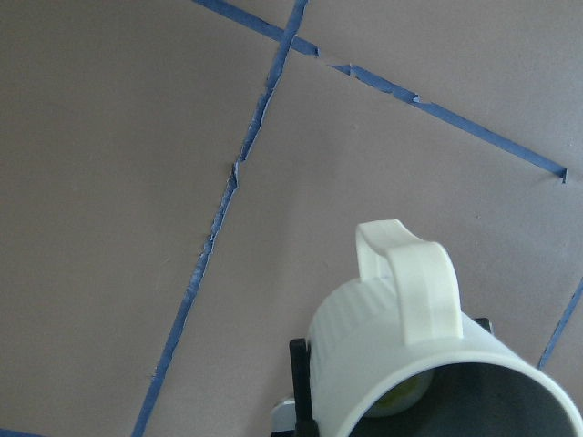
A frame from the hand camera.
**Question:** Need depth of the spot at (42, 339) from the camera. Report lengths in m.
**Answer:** 0.350 m

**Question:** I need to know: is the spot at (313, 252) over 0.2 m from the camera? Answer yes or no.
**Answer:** yes

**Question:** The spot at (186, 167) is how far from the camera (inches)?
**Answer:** 13.5 in

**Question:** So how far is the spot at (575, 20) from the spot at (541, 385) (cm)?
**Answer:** 37.1 cm

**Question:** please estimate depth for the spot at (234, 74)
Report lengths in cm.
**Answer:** 33.3 cm

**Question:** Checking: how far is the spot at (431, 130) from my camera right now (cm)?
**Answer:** 38.0 cm

